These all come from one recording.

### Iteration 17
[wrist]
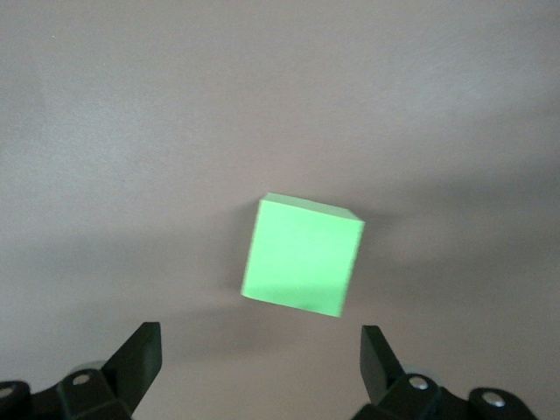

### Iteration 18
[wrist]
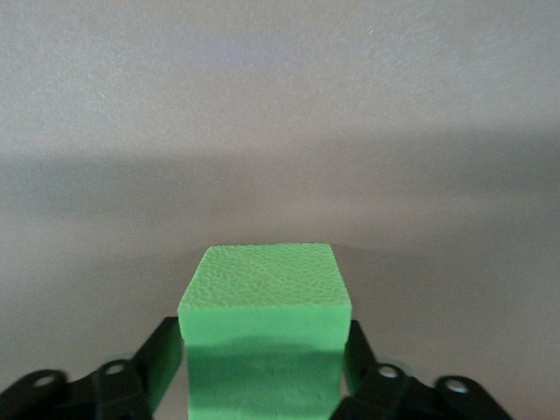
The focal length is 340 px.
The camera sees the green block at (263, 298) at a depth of 124 millimeters.
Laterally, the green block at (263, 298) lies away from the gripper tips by 3 millimeters right.
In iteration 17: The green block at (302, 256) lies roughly 56 millimeters from the fingertips.
